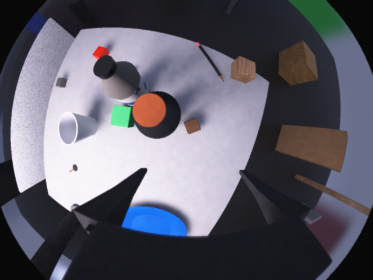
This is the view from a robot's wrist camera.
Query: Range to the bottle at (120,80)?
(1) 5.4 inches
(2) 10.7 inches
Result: (1) 5.4 inches
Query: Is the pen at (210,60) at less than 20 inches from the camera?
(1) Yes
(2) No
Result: (1) Yes
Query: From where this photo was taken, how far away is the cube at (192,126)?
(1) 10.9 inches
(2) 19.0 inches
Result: (1) 10.9 inches
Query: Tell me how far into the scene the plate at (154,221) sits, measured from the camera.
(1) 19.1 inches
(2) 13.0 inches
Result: (2) 13.0 inches
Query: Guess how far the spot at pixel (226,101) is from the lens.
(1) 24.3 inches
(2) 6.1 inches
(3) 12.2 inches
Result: (3) 12.2 inches
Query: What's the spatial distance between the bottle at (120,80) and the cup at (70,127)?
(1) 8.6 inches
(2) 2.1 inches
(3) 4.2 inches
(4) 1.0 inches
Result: (1) 8.6 inches
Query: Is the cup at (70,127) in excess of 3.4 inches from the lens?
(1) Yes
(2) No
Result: (1) Yes
